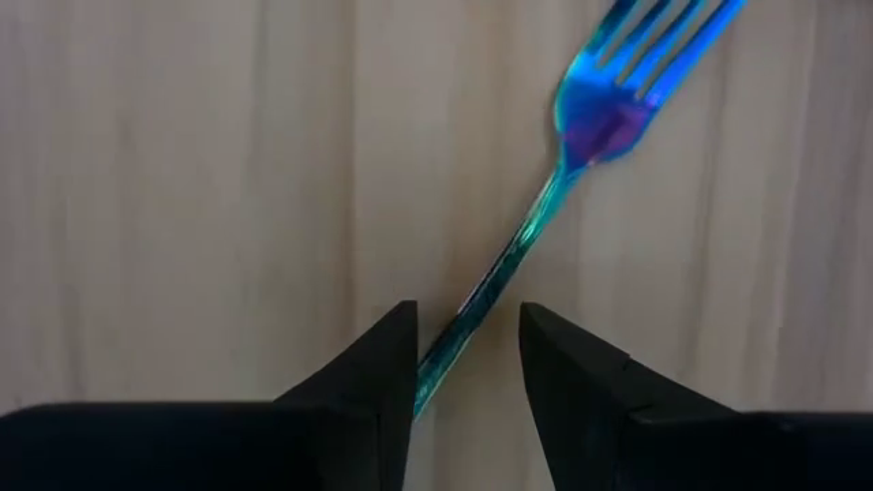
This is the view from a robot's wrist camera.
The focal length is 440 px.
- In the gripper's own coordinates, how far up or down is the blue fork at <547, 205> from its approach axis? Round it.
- Move 0.03 meters up.
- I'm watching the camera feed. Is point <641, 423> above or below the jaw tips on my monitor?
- In the image, point <641, 423> is below the jaw tips.
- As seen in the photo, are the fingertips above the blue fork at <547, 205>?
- No.
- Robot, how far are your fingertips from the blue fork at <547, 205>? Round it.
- It measures 0.03 meters.
